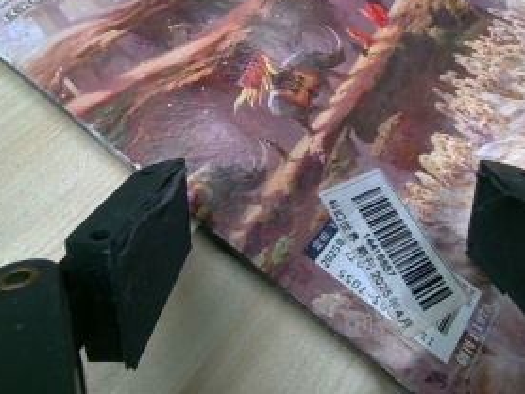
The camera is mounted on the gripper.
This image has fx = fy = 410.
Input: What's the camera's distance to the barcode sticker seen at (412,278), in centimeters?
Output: about 9.9 cm
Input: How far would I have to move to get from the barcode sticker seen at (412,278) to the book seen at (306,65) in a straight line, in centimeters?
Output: about 7.1 cm
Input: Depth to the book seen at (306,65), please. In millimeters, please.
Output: about 129 mm
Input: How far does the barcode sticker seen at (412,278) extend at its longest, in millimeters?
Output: about 40 mm
